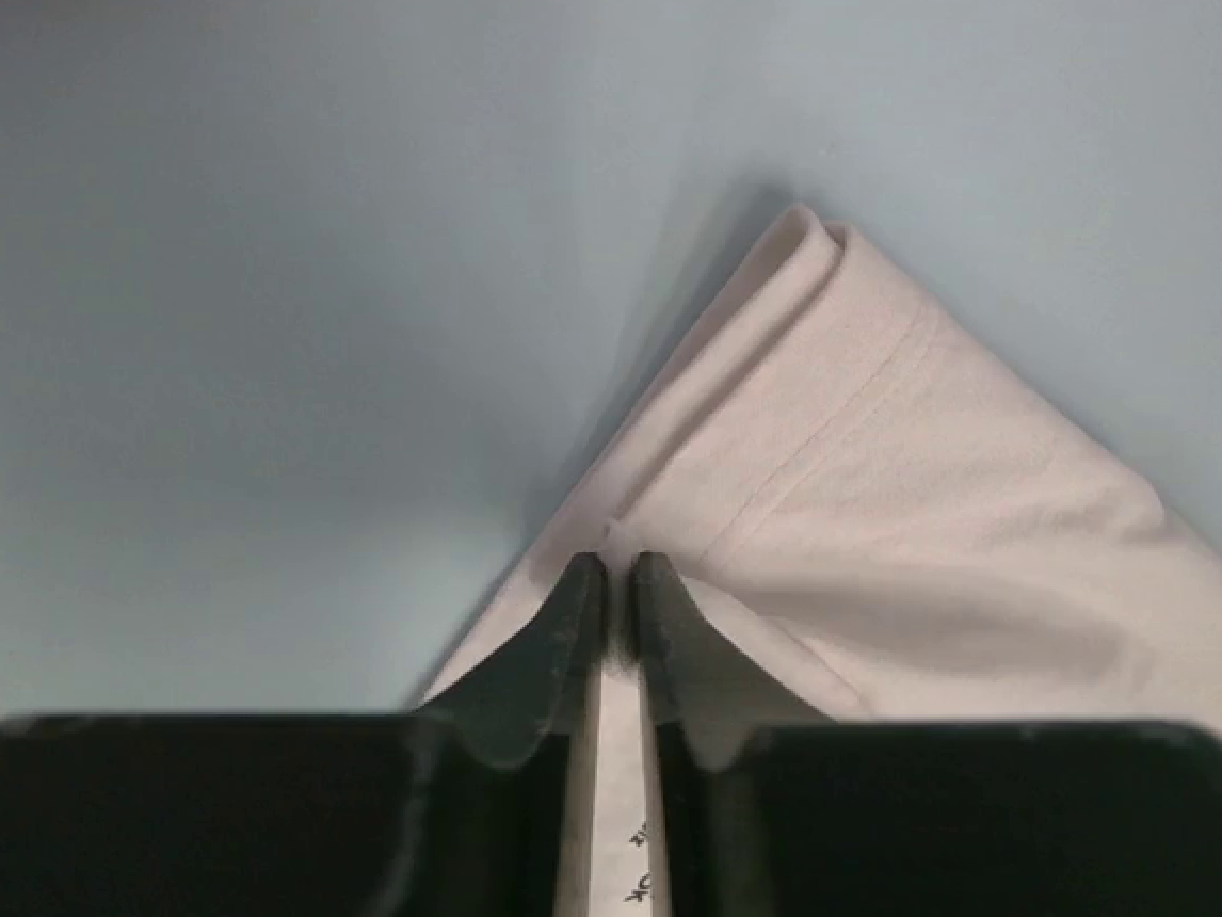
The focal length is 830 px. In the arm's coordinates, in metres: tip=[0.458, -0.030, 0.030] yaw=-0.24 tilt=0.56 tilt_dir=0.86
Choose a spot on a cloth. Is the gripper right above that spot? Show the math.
Cloth: pixel (888, 521)
Spot straight below the gripper: (620, 570)
Gap right in the picture ~ 0.054 m
Gap up in the picture ~ 0.003 m
Picture right, in the arm's axes = (cos(yaw), sin(yaw)) = (cos(-0.24), sin(-0.24)) = (0.971, -0.238)
Picture up, in the arm's axes = (-sin(yaw), cos(yaw)) = (0.238, 0.971)
Move = gap right * picture right + gap up * picture up = 0.054 * (0.971, -0.238) + 0.003 * (0.238, 0.971) = (0.053, -0.010) m
New position = tip + move = (0.458, -0.030) + (0.053, -0.010) = (0.511, -0.040) m
Length of the move = sqrt(0.053**2 + (-0.010)**2) = 0.054 m
Lined up (within 0.02 m)? 0.054 >= 0.02, so no
